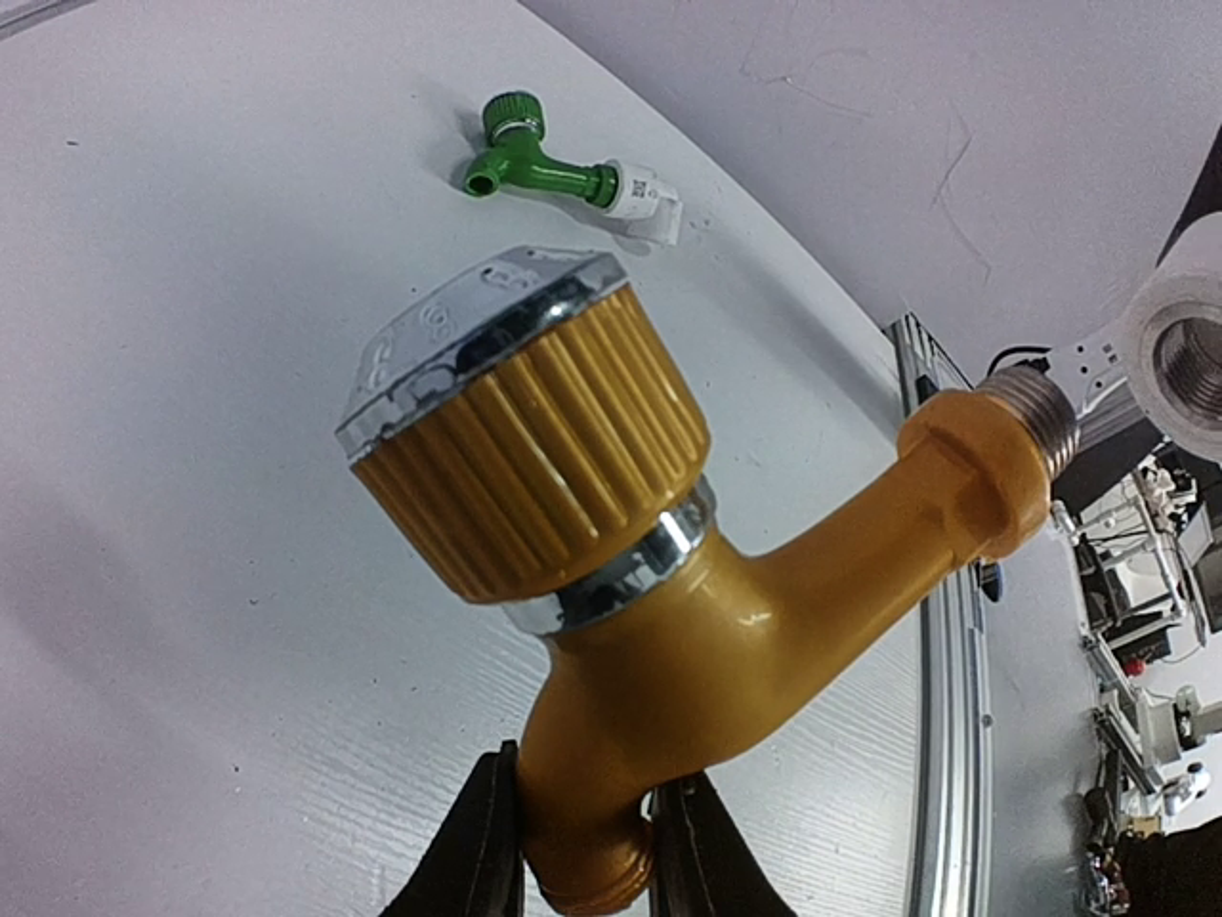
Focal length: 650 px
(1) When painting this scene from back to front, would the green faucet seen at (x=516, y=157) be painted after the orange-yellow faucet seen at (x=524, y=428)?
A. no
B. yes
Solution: A
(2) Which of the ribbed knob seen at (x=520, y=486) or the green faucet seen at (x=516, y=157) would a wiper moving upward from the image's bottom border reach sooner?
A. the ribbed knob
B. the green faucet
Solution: A
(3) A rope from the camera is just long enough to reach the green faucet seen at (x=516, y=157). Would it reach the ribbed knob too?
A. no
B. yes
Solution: B
